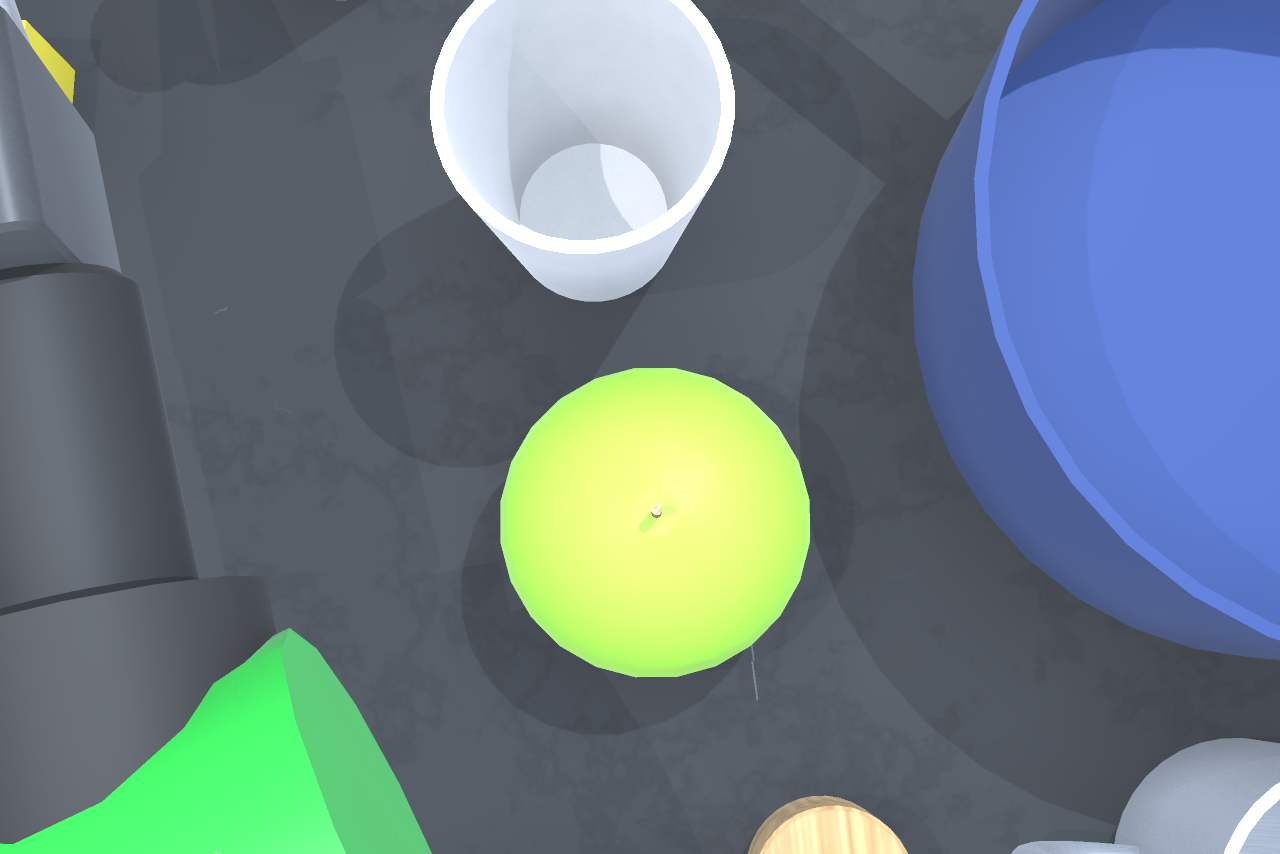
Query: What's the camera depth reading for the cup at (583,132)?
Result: About 0.522 meters
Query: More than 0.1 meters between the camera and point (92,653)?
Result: Yep
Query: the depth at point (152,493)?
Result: About 0.376 meters
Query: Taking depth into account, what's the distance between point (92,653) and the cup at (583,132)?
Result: About 0.228 meters
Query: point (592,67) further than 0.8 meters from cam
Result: Nope
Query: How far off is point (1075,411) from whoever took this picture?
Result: About 0.523 meters
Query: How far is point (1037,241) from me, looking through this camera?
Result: About 0.528 meters
